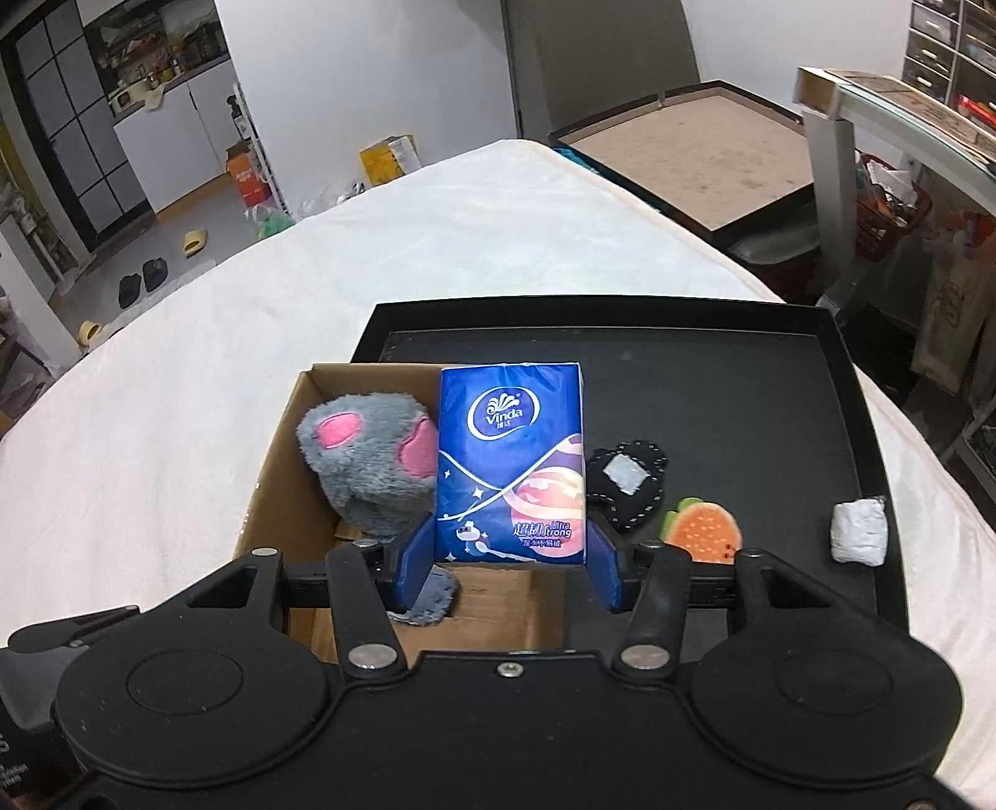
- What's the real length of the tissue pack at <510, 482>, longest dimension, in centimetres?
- 6.3 cm
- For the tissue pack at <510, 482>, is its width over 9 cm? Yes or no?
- No
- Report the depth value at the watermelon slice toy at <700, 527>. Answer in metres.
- 0.255 m
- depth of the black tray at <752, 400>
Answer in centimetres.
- 33.4 cm
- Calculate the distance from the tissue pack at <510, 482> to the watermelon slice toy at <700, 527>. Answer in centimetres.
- 17.1 cm
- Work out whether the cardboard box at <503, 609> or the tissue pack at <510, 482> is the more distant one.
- The cardboard box
